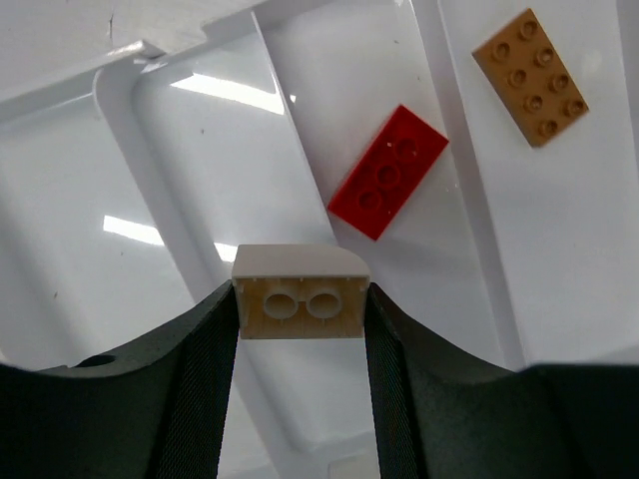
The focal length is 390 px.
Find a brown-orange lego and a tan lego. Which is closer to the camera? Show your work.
Brown-orange lego: at (529, 65), depth ≈ 19.8 cm
Tan lego: at (301, 291), depth ≈ 13.6 cm
Depths: 13.6 < 19.8
Closer to the camera: tan lego
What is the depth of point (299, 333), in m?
0.143
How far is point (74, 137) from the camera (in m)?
0.213
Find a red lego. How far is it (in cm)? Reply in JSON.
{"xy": [388, 173], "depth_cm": 20.1}
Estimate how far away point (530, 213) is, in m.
0.229
